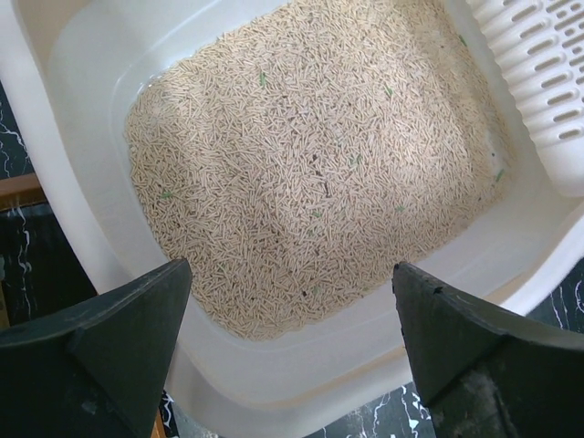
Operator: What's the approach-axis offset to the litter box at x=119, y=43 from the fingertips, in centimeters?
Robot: 15.9 centimeters
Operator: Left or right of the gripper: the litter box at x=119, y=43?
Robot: left
